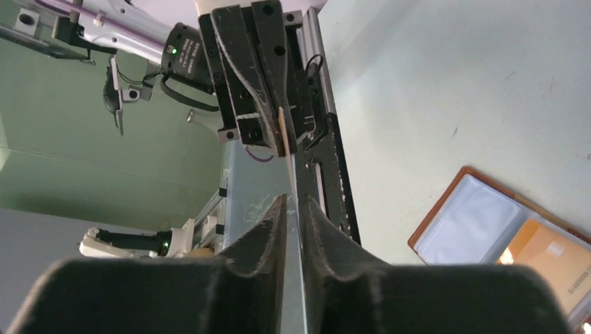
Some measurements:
### How deep is the orange credit card relative to the fingertips, in the gripper's pointing direction?
1.1 centimeters

### Is the orange credit card further left than the gripper is?
no

